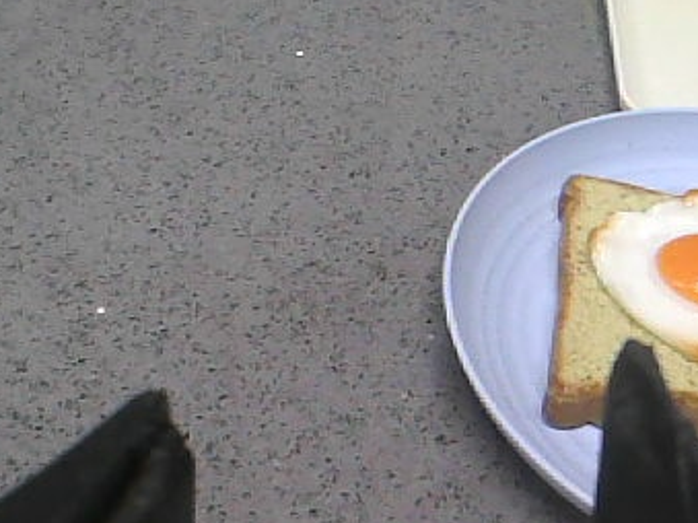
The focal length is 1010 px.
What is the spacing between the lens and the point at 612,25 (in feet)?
1.676

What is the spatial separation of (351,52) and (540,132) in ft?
0.364

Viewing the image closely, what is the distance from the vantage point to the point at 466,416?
353 millimetres

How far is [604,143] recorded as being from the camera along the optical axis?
1.394 feet

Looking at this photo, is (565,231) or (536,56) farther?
(536,56)

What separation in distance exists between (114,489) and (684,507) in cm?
5.4

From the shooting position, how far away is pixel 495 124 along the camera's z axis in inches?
18.68

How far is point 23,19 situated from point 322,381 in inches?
11.29

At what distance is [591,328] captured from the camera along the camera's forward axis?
0.350 meters

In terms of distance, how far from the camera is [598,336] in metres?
0.347

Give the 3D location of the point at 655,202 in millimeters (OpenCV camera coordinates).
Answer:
(121, -23, 391)

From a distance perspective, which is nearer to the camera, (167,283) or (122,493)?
(122,493)

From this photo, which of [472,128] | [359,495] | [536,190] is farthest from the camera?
[472,128]

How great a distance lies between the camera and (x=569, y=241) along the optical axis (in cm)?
38.1

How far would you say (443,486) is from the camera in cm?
33.3

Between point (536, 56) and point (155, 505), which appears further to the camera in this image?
point (536, 56)

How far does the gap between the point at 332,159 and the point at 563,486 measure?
207 mm

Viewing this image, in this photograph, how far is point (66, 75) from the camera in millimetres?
500

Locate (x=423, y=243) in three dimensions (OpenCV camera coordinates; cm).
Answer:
(3.1, -0.7, 41.6)

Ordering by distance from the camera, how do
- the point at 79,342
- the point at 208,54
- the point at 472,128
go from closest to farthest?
the point at 79,342, the point at 472,128, the point at 208,54

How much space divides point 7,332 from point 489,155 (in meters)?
0.217

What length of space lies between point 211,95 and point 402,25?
4.54 inches

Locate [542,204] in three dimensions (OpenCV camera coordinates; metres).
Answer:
(0.079, -0.023, 0.409)
